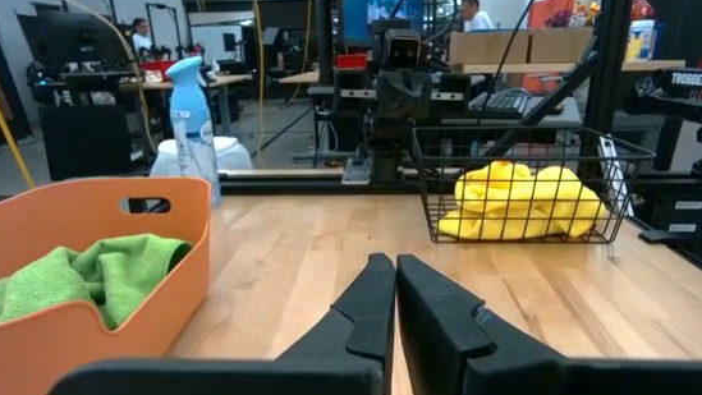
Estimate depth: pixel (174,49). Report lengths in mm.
5023 mm.
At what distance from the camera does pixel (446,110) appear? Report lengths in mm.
616 mm.
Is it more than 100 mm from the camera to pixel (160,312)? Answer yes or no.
Yes.
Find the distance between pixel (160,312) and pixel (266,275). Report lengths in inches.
6.8 in.
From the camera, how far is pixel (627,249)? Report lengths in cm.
53.0 cm.
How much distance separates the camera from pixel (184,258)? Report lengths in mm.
369 mm.
